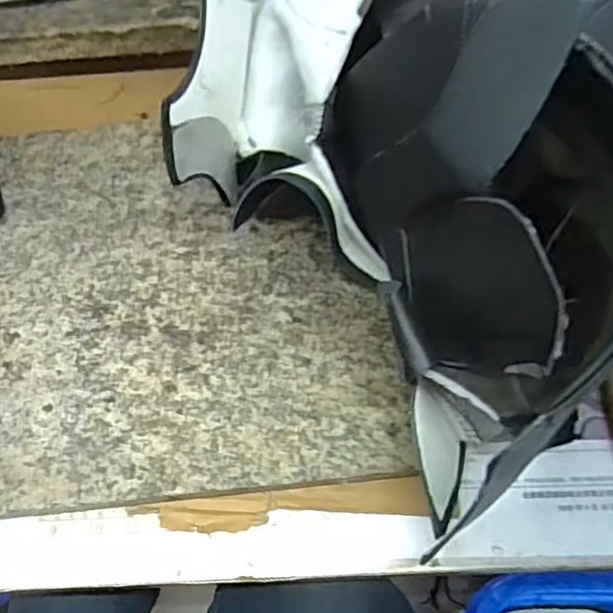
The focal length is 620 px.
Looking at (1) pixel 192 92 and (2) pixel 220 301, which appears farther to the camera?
(2) pixel 220 301

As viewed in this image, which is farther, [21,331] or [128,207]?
[128,207]

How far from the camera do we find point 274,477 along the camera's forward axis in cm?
38.9

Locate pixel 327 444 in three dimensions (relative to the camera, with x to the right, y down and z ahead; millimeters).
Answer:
(11, 92, 406)

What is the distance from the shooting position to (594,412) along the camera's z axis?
0.473 meters

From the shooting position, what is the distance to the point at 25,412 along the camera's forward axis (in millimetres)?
378

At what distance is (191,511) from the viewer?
38.6cm

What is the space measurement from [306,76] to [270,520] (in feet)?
0.907

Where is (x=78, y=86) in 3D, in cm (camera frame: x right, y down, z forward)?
(-19.8, -18.2, 54.4)

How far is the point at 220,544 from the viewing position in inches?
15.14

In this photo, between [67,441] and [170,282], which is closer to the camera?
[67,441]

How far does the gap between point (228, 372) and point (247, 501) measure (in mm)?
88

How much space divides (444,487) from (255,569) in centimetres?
12.8

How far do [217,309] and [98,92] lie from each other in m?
0.238

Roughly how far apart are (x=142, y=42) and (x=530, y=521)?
1.506 ft

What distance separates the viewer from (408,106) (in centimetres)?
36.7

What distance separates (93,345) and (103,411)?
0.049 m

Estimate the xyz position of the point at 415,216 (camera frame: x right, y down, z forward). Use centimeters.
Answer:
(5.4, -4.4, 38.5)

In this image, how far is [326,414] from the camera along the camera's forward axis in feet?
1.362

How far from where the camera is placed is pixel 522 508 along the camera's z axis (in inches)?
17.25

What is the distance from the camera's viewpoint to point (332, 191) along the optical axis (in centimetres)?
43.1
